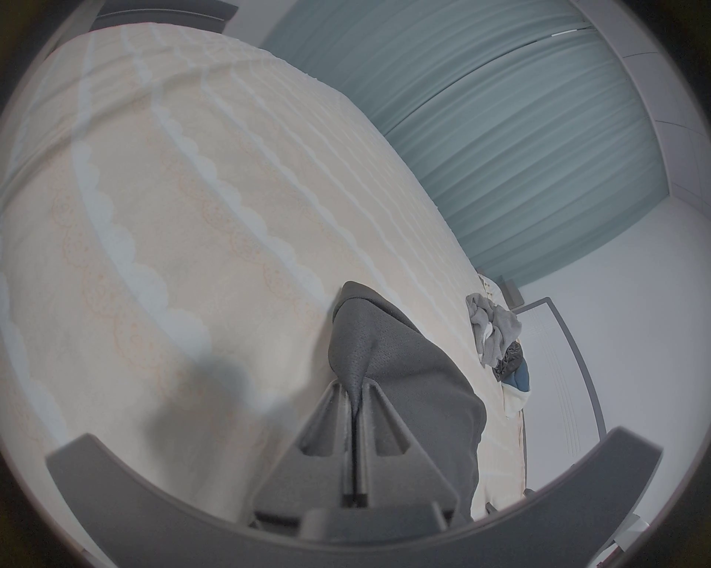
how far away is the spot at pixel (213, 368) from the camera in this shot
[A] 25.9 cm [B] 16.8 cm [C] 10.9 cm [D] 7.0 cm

D

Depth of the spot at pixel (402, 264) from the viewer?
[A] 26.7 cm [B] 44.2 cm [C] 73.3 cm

A

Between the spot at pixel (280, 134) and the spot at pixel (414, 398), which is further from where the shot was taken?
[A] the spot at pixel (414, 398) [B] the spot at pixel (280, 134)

B

